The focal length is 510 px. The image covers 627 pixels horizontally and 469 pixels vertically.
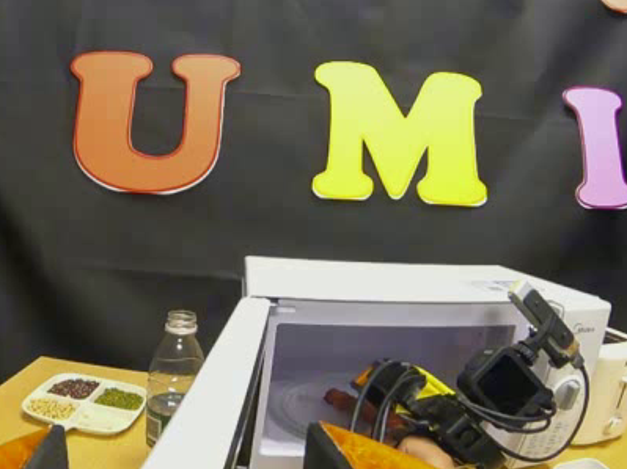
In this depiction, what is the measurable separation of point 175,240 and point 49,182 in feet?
0.850

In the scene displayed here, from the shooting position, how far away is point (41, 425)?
49.8cm

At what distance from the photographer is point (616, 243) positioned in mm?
950

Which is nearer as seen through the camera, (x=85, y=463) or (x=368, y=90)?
(x=85, y=463)

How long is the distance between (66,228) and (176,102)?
327 millimetres

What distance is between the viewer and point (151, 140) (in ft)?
2.768

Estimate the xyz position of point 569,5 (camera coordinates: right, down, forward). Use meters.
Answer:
(0.646, -0.587, 0.968)

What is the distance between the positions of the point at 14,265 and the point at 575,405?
36.27 inches

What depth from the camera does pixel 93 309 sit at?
83.1 cm

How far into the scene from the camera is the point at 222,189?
2.858 feet

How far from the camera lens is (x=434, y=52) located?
3.118 feet

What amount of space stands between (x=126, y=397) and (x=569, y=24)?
1225 mm

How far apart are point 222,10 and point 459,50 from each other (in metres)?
0.494

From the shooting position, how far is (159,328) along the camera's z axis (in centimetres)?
85.5

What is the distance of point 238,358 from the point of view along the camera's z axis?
0.279 metres

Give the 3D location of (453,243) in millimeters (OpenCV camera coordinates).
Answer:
(275, 22, 954)

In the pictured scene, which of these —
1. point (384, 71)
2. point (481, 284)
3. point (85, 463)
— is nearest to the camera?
point (85, 463)

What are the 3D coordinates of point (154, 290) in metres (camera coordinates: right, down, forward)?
(-0.277, 0.116, 0.851)

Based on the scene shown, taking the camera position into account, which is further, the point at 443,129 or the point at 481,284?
the point at 443,129

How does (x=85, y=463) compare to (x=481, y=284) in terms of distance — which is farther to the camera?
(x=481, y=284)

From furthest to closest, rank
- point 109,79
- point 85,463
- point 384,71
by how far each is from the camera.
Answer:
point 384,71
point 109,79
point 85,463

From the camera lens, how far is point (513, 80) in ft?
3.174

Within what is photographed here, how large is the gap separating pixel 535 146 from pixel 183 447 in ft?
3.238
